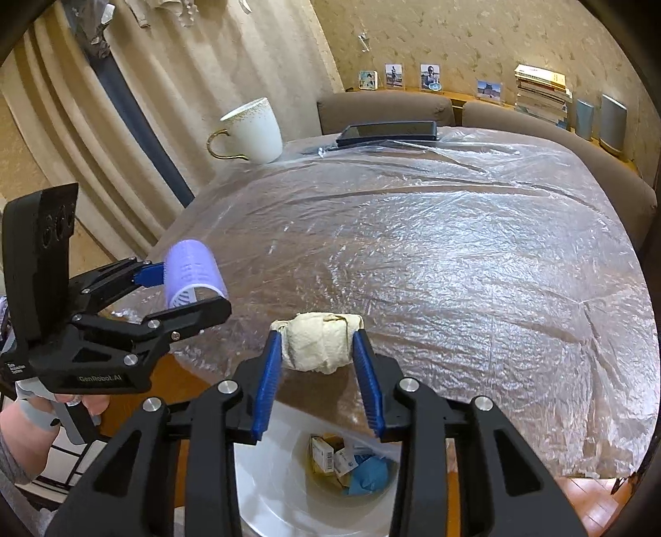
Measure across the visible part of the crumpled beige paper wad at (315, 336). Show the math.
Physical span ≈ 2.9 cm
Edges: (314, 372), (317, 312)
Apparent span = √((317 − 314)² + (372 − 312)²) = 60 px
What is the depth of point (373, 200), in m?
0.261
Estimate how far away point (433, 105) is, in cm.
86.2
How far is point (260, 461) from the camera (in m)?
0.322
